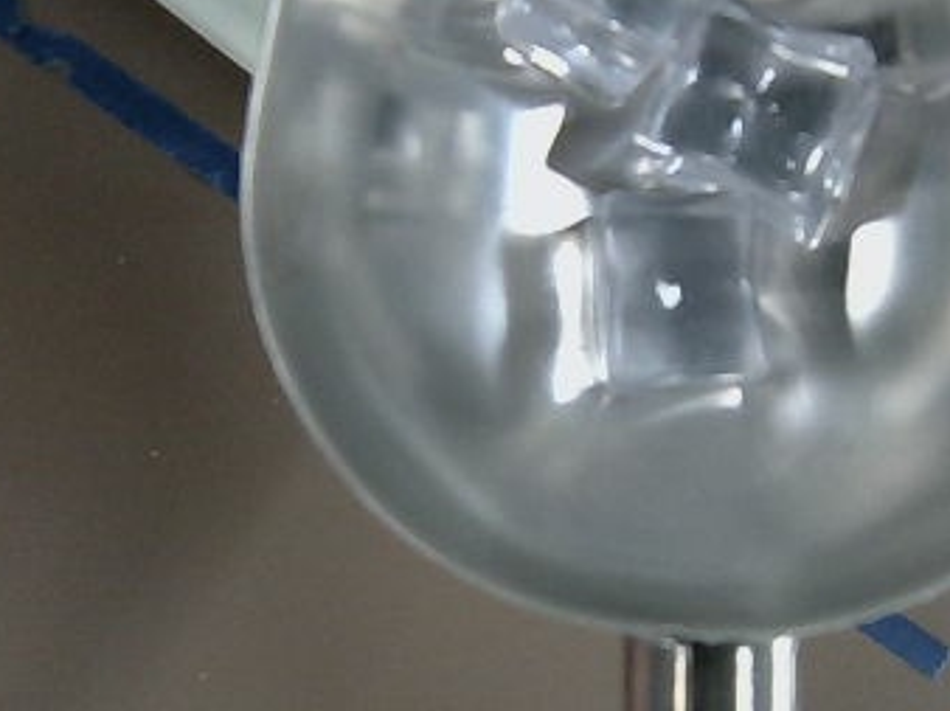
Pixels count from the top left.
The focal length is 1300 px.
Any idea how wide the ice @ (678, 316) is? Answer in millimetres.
17 millimetres
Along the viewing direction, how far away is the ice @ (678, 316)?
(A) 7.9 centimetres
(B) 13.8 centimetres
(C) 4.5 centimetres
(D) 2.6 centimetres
(B)
